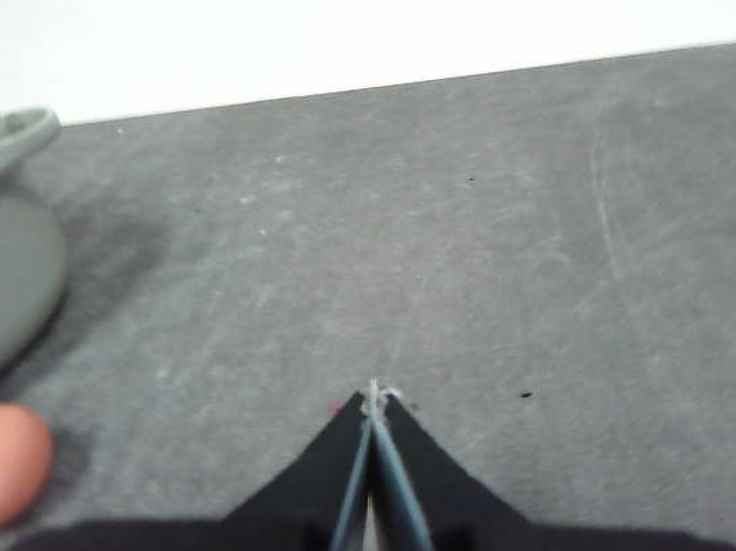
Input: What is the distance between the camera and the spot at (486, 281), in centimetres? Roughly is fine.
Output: about 36 cm
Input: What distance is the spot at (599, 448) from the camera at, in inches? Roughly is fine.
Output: about 10 in
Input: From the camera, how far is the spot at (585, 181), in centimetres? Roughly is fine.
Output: about 45 cm
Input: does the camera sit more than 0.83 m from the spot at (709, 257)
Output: no
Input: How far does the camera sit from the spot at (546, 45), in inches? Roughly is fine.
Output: about 27 in
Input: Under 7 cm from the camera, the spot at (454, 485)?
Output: no
